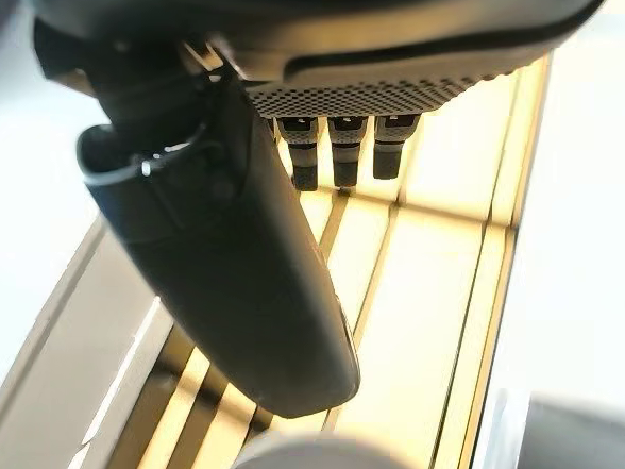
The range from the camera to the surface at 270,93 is 0.066 metres.
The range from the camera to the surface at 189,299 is 0.063 metres.
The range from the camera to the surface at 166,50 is 0.045 metres.
